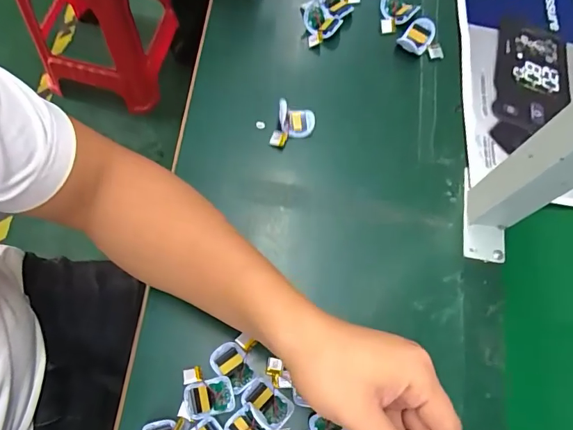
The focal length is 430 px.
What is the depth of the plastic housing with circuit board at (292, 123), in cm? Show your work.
Edges: (285, 99), (273, 147)
True size ~ 5.1 cm
Size in the image = sqrt((285 - 273)**2 + (147 - 99)**2) = 49 px
Depth = focal length * true size / size in the image = 430 * 5.1 / 49 = 44.8 cm
